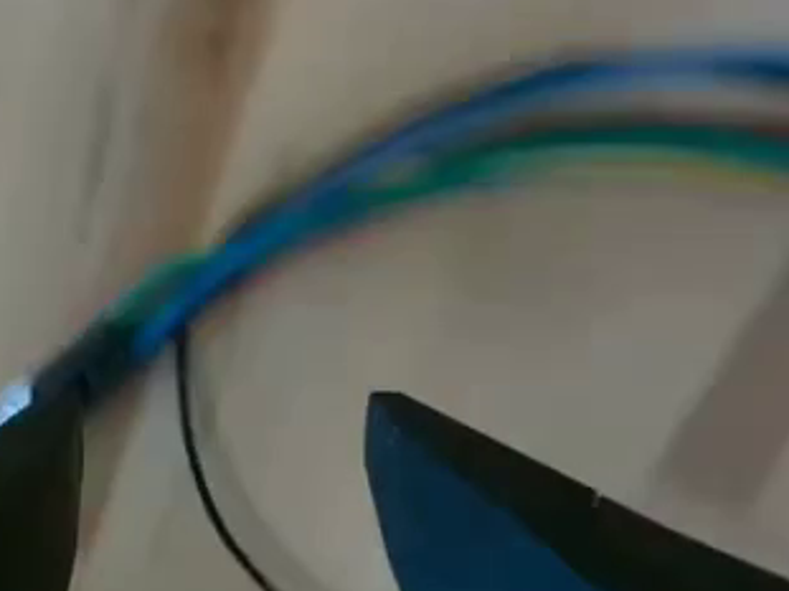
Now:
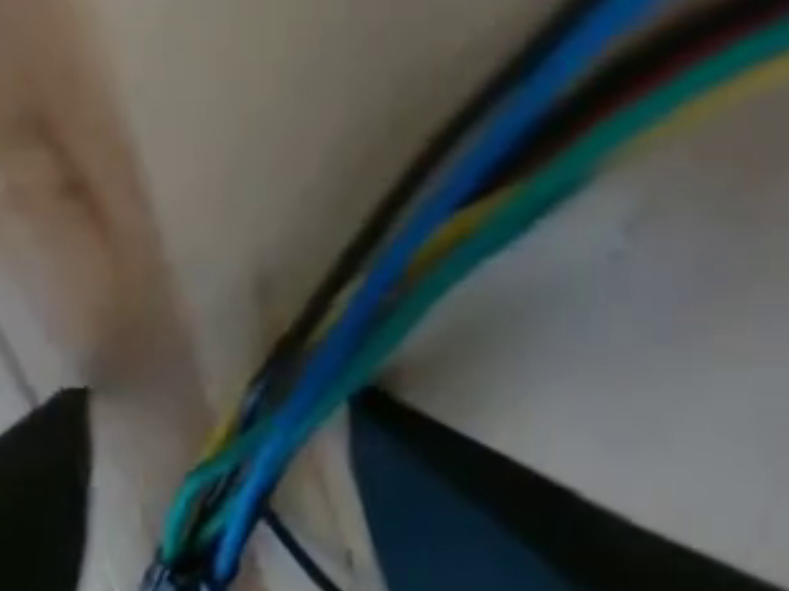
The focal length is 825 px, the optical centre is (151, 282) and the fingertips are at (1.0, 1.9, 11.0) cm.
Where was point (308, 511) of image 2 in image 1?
[210, 353]
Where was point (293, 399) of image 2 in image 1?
[255, 242]
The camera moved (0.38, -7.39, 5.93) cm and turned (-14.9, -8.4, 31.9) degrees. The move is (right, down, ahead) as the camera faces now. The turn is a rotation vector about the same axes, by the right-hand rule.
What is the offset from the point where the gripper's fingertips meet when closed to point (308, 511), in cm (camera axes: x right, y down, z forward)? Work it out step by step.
In image 1: (210, 353)
Lens distortion: small
With the camera's turn undone = (210, 353) rotated by (14.9, 8.4, -31.9) degrees = (300, 69)
Shift in y = 69 − 511 = -442 px
Pixels from centre = 69 − 282 = -213 px
Depth = (focal length × move down − pixels from centre × move ahead) ÷ shift = (825 × (-7.39) − (-213) × 5.93) ÷ (-442) = (-6096.75 − (-1263.09)) ÷ (-442) = -4833.66 ÷ (-442) = 10.9 cm
Right of the camera = (x − centre x) × depth ÷ focal length = (308 − 151) × 10.9 ÷ 825 = 2.1 cm
Down from the camera = (y − centre y) × depth ÷ focal length = (511 − 282) × 10.9 ÷ 825 = 3.0 cm
From the fingertips = (right, down, depth) − fingertips = (2.1, 3.0, 10.9) − (1.0, 1.9, 11.0) = (1.1, 1.1, -0.1) cm
Would the fingertips close on that exact spot? maybe
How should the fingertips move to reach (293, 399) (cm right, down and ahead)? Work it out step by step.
In image 1: (255, 242)
Lens distortion: small
With the camera's turn undone = (255, 242) rotated by (14.9, 8.4, -31.9) degrees = (282, -63)
Shift in y = -63 − 399 = -462 px
Pixels from centre = -63 − 282 = -345 px
Depth = (focal length × move down − pixels from centre × move ahead) ÷ shift = (825 × (-7.39) − (-345) × 5.93) ÷ (-462) = (-6096.75 − (-2045.85)) ÷ (-462) = -4050.9 ÷ (-462) = 8.8 cm
Right of the camera = (x − centre x) × depth ÷ focal length = (293 − 151) × 8.8 ÷ 825 = 1.5 cm
Down from the camera = (y − centre y) × depth ÷ focal length = (399 − 282) × 8.8 ÷ 825 = 1.2 cm
From the fingertips = (right, down, depth) − fingertips = (1.5, 1.2, 8.8) − (1.0, 1.9, 11.0) = (0.5, -0.7, -2.2) cm
Would the fingertips close on that exact spot? maybe
